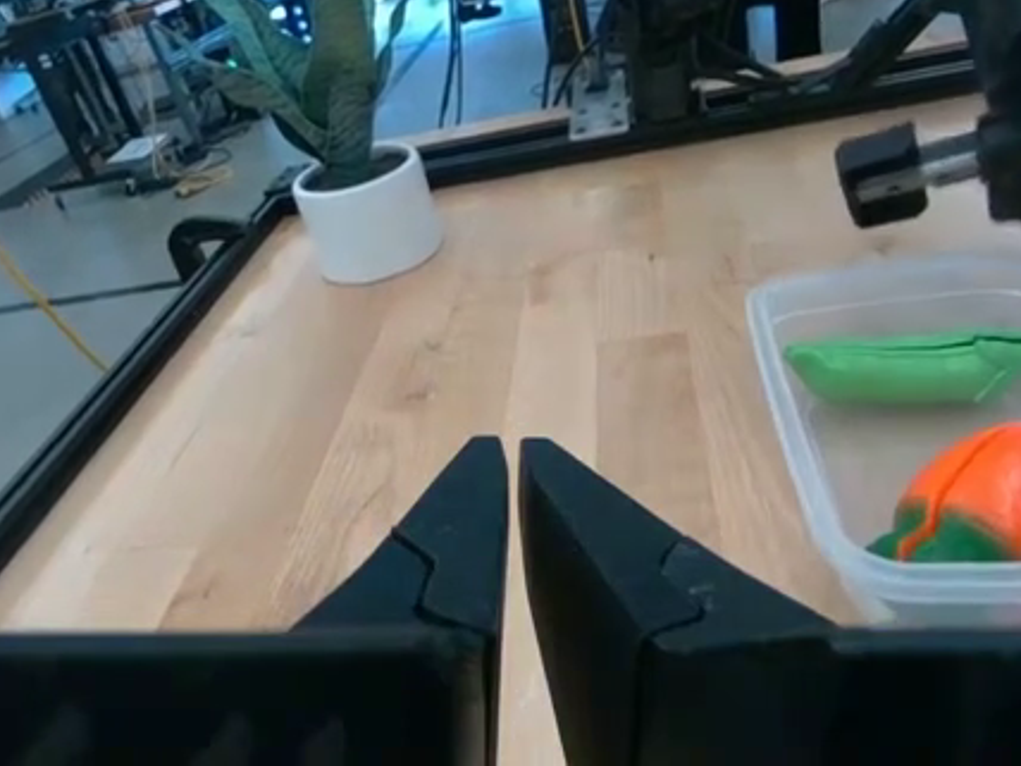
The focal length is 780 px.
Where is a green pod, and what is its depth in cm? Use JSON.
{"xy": [933, 368], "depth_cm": 31.1}
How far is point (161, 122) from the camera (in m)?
4.072
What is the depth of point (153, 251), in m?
3.142
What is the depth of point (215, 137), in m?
4.176
